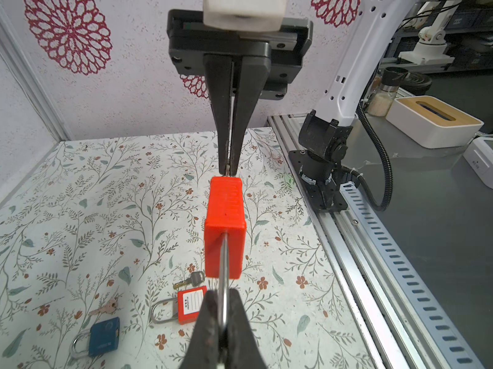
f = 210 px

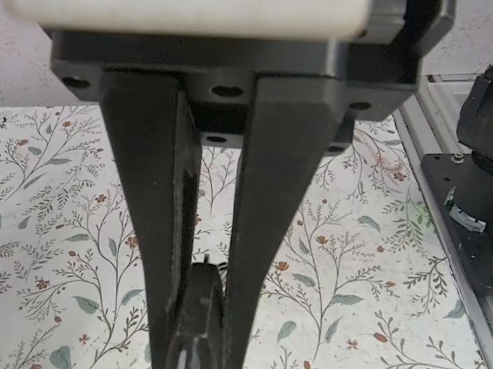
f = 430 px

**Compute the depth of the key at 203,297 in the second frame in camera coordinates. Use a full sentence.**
Seen from the camera, the key at 203,297 in the second frame lies at a depth of 4.3 in.

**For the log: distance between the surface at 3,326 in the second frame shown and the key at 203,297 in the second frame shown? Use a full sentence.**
From the surface at 3,326 in the second frame shown to the key at 203,297 in the second frame shown it is 14.0 in.

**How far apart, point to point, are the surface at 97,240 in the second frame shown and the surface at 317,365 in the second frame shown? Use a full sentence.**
distance from the surface at 97,240 in the second frame shown to the surface at 317,365 in the second frame shown is roughly 10.4 in

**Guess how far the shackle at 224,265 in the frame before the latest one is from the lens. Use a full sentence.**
The shackle at 224,265 in the frame before the latest one has a depth from the camera of 3.5 in.

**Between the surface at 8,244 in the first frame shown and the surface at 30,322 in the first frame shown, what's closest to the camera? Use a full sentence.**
Depth-wise, of the surface at 8,244 in the first frame shown and the surface at 30,322 in the first frame shown, the nearer is the surface at 30,322 in the first frame shown.

